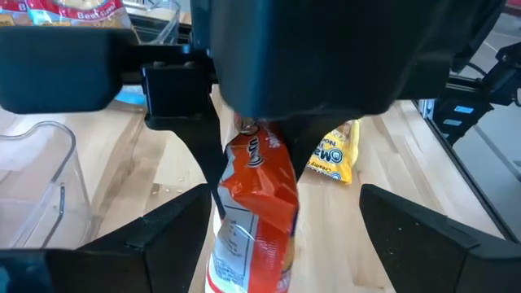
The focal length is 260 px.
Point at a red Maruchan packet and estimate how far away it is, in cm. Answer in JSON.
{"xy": [250, 261], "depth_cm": 11.1}
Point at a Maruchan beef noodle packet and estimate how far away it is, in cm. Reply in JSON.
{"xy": [100, 13], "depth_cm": 36.2}
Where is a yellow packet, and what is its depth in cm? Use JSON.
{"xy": [334, 158], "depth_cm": 35.1}
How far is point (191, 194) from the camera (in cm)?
9.3
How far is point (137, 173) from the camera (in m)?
0.303
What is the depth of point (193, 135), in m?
0.119
